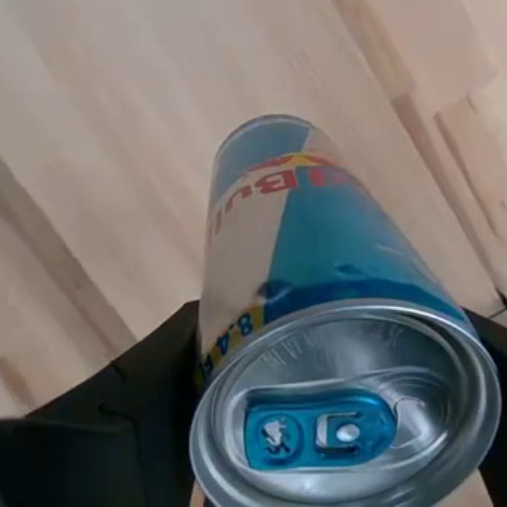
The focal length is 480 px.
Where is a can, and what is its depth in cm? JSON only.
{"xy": [347, 417], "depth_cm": 7.7}
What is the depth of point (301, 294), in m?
0.071
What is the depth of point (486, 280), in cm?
27.6
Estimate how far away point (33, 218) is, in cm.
32.1
